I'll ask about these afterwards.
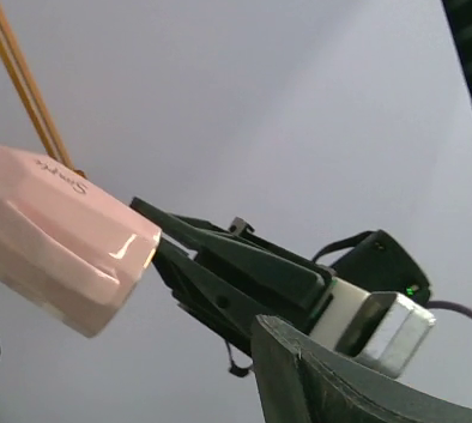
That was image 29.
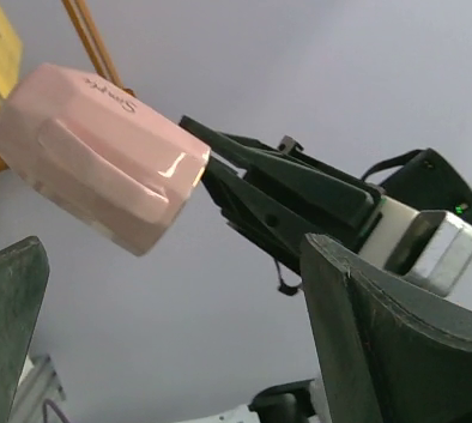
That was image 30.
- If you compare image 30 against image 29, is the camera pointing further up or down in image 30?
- Down.
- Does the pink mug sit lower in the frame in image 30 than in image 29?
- No.
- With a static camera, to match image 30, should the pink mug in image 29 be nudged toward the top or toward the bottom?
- Toward the top.
